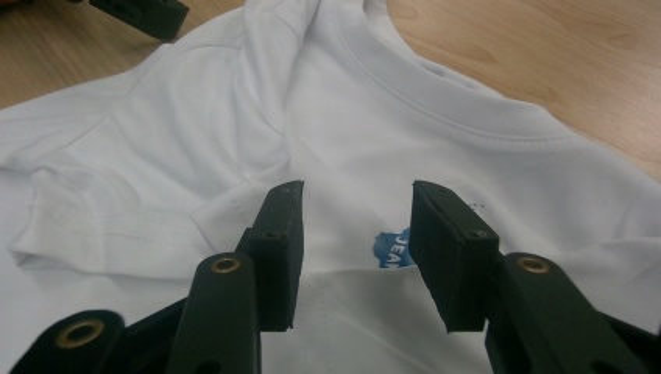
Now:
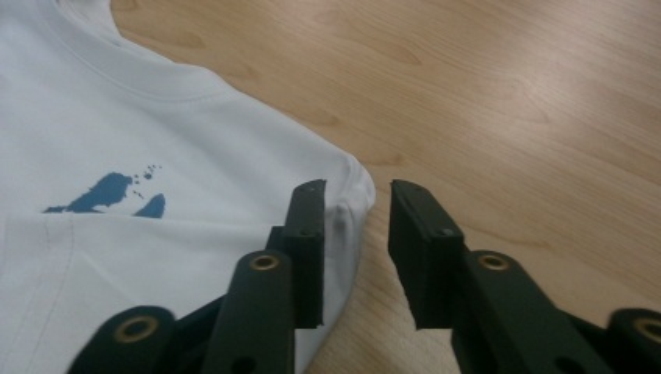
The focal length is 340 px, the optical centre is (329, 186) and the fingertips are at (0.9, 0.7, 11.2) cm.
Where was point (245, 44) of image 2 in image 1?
[539, 63]
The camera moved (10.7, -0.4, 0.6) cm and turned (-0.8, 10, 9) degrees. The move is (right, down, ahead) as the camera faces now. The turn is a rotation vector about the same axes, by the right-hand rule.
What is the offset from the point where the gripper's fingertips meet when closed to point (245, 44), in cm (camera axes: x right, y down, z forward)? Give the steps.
Match in image 1: (539, 63)
Lens distortion: small
Without the rotation = (539, 63) rotated by (0.8, -10, -9) degrees = (446, 43)
Disparity in x = 446 − 245 = 201 px
Pixels from centre = 446 − 329 = 117 px
Depth = (focal length × move right − pixels from centre × move ahead) / disparity = (340 × 10.7 − 117 × 0.6) / 201 = (3638 − 70.2) / 201 = 3567.8 / 201 = 17.8 cm
Right of the camera = (x − centre x) × depth / focal length = (245 − 329) × 17.8 / 340 = -4.4 cm
Down from the camera = (y − centre y) × depth / focal length = (44 − 186) × 17.8 / 340 = -7.4 cm
Offset = (right, down, depth) − fingertips = (-4.4, -7.4, 17.8) − (0.9, 0.7, 11.2) = (-5.3, -8.1, 6.6) cm
Between the fingers? no
